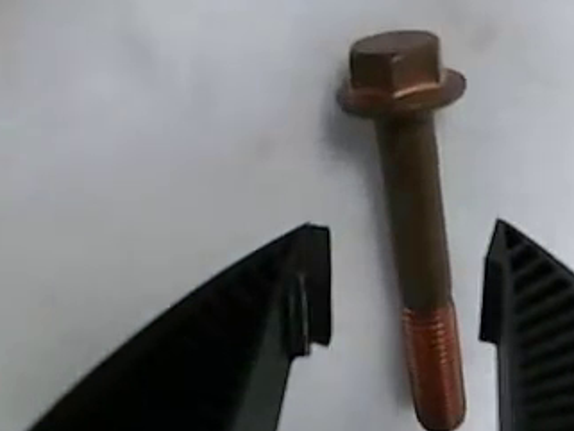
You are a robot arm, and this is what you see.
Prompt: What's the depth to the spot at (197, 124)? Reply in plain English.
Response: The camera sees the spot at (197, 124) at a depth of 13.7 centimeters.

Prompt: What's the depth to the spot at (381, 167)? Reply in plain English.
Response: The camera sees the spot at (381, 167) at a depth of 13.1 centimeters.

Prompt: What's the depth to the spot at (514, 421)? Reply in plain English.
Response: The camera sees the spot at (514, 421) at a depth of 8.7 centimeters.

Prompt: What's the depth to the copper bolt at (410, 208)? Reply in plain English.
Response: The camera sees the copper bolt at (410, 208) at a depth of 13.0 centimeters.

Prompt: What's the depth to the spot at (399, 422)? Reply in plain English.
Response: The camera sees the spot at (399, 422) at a depth of 15.4 centimeters.

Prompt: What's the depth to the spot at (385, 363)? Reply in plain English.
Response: The camera sees the spot at (385, 363) at a depth of 15.0 centimeters.

